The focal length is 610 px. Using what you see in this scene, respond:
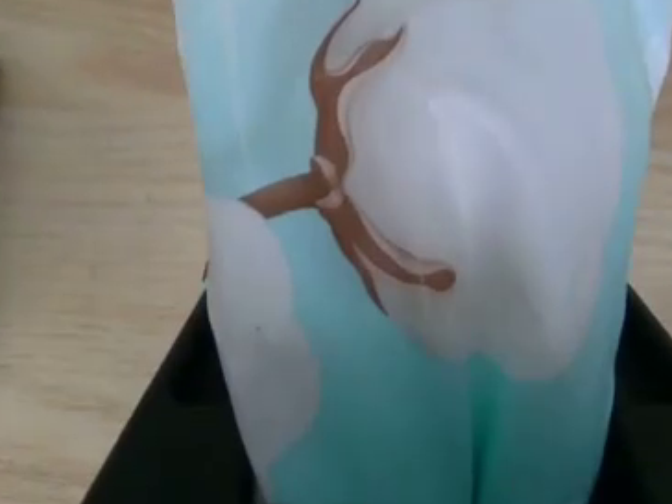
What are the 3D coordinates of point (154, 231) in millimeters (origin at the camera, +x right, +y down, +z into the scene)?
(-48, -5, 162)

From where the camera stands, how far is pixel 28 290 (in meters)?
0.162

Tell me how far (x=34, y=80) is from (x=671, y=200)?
18.3 cm

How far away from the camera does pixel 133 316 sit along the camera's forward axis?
0.157 m

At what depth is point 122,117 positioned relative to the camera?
171 millimetres

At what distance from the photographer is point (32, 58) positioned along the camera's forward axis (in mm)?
178

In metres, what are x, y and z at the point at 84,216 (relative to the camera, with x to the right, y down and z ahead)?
(-0.067, -0.009, 0.165)

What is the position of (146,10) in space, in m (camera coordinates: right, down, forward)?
(-0.056, -0.071, 0.179)

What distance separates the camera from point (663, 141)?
0.537 feet

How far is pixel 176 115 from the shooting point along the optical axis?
17.0 cm

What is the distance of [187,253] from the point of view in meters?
0.160

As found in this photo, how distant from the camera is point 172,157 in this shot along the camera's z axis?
0.167m

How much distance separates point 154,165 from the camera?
16.7 centimetres
